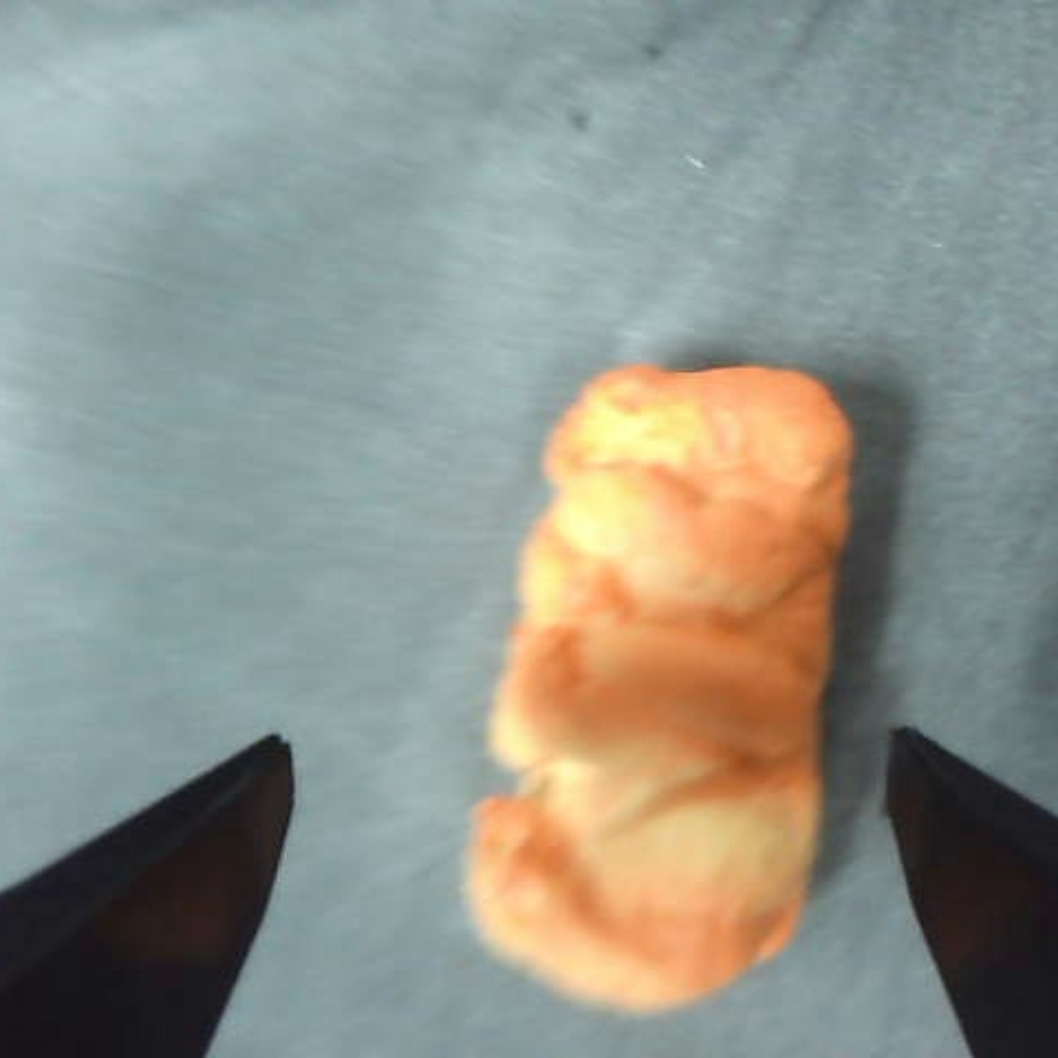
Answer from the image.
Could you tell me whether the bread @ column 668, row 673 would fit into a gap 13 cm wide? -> Yes
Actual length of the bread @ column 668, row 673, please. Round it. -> Roughly 11 cm.
